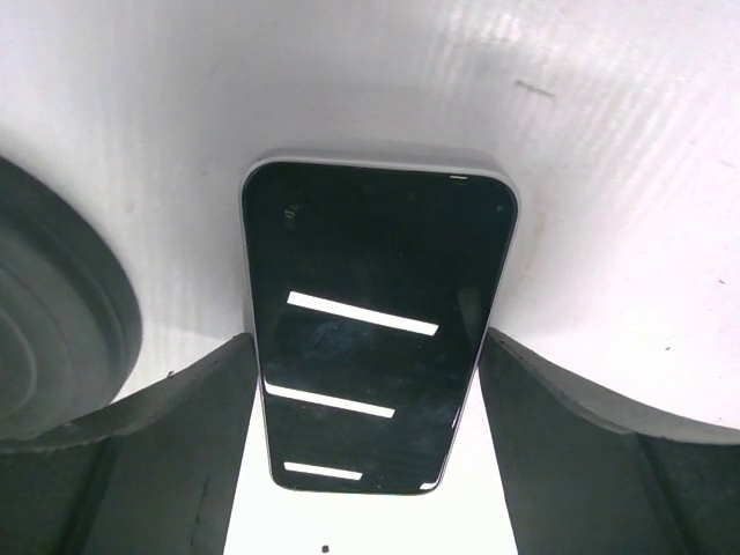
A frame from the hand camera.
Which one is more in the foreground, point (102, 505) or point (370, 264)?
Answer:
That would be point (102, 505).
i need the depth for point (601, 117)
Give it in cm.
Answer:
Estimated at 10.9 centimeters.
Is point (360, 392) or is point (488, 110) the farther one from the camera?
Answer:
Point (360, 392) is the farther one.
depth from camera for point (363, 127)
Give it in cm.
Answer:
Roughly 11.0 centimeters.
